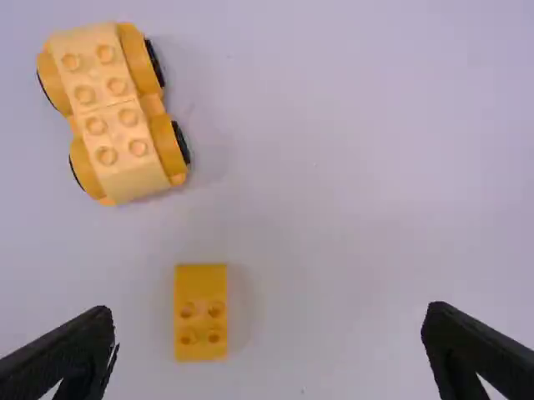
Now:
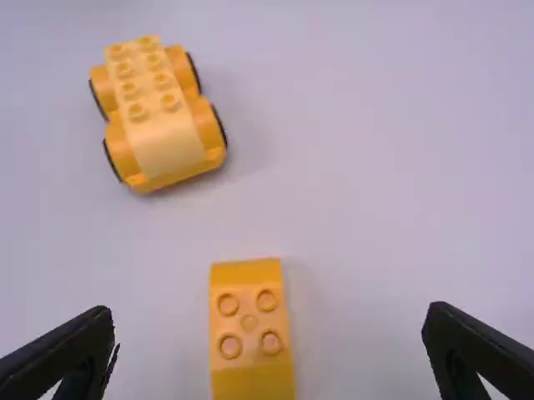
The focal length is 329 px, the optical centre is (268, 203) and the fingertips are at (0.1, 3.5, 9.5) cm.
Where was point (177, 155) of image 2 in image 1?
[142, 185]
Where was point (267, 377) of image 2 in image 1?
[211, 352]
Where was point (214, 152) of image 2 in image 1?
[178, 178]
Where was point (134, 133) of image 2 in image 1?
[98, 161]
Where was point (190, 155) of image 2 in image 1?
[154, 184]
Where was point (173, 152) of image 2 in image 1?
[138, 184]
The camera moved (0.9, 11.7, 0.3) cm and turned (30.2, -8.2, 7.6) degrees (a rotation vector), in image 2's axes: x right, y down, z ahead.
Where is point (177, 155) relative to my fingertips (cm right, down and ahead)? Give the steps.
Match in image 1: (142, 185)
Lens distortion: small
With the camera's turn undone = (142, 185) rotated by (-30.2, 8.2, -7.6) degrees = (193, 384)
Disparity in y = 384 − 155 = 229 px
Pixels from centre = 384 − 203 = 181 px
Depth = (focal length × move down − pixels from centre × move ahead) ÷ disparity = (329 × 11.7 − 181 × 0.3) ÷ 229 = (3849.3 − 54.3) ÷ 229 = 3795 ÷ 229 = 16.6 cm
Right of the camera = (x − centre x) × depth ÷ focal length = (177 − 268) × 16.6 ÷ 329 = -4.6 cm
Down from the camera = (y − centre y) × depth ÷ focal length = (155 − 203) × 16.6 ÷ 329 = -2.4 cm
From the fingertips = (right, down, depth) − fingertips = (-4.6, -2.4, 16.6) − (0.1, 3.5, 9.5) = (-4.7, -5.9, 7.1) cm
If I closed now, would that point be between the fingertips? no
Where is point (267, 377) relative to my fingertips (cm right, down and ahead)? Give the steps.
Match in image 1: (211, 352)
Lens distortion: small
With the camera's turn undone = (211, 352) rotated by (-30.2, 8.2, -7.6) degrees = (289, 668)
Disparity in y = 668 − 377 = 291 px
Pixels from centre = 668 − 203 = 465 px
Depth = (focal length × move down − pixels from centre × move ahead) ÷ disparity = (329 × 11.7 − 465 × 0.3) ÷ 291 = (3849.3 − 139.5) ÷ 291 = 3709.8 ÷ 291 = 12.7 cm
Right of the camera = (x − centre x) × depth ÷ focal length = (267 − 268) × 12.7 ÷ 329 = 0.0 cm
Down from the camera = (y − centre y) × depth ÷ focal length = (377 − 203) × 12.7 ÷ 329 = 6.7 cm
From the fingertips = (right, down, depth) − fingertips = (0.0, 6.7, 12.7) − (0.1, 3.5, 9.5) = (-0.1, 3.2, 3.2) cm
If I closed now, would that point be between the fingertips? no
